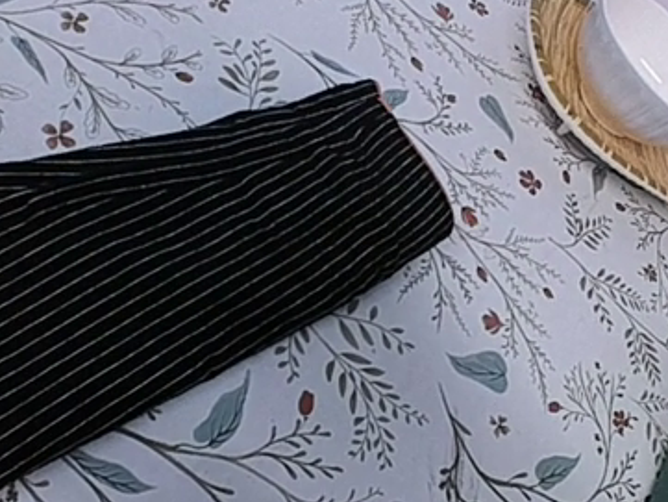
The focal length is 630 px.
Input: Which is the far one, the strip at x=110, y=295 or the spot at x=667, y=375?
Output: the spot at x=667, y=375
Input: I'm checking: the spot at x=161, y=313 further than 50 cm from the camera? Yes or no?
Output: no
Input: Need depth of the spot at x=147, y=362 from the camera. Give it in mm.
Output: 198 mm
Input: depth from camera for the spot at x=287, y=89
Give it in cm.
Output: 29.1 cm
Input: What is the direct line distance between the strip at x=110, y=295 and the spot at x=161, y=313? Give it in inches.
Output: 0.7 in
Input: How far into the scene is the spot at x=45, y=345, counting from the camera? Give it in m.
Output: 0.183 m
